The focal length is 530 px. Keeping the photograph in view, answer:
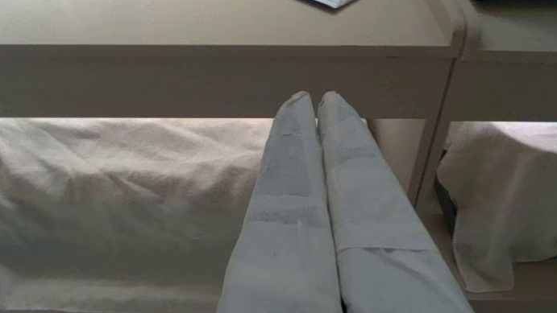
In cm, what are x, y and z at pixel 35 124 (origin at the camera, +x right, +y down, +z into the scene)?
(-41.9, -5.6, 89.2)

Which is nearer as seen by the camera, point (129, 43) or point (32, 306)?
point (129, 43)

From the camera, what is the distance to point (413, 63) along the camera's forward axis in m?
0.572

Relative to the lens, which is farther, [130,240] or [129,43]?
[130,240]

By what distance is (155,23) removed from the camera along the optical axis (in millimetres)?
584

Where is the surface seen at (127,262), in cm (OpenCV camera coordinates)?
(-26.0, 18.2, 90.0)

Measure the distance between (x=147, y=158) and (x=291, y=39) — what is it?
0.414m

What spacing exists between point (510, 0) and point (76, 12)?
0.521m

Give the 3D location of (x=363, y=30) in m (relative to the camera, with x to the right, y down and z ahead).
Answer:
(0.092, -0.140, 0.578)

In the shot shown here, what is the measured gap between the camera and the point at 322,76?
1.899 feet

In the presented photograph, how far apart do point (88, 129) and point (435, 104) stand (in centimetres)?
58.3

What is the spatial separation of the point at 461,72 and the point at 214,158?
17.00 inches

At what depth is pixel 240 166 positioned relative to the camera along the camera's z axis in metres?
0.853

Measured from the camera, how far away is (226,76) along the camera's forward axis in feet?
1.889

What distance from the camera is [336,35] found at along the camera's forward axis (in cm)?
56.8

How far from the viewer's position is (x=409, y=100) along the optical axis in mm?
610

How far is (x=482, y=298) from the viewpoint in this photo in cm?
90.1

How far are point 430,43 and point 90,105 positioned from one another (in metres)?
0.385

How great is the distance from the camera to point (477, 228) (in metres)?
0.923

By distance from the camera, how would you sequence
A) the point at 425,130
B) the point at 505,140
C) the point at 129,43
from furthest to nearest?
the point at 505,140
the point at 425,130
the point at 129,43

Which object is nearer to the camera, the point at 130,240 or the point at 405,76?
the point at 405,76

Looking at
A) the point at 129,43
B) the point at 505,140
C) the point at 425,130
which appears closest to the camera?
the point at 129,43

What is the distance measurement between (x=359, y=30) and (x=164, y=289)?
562mm
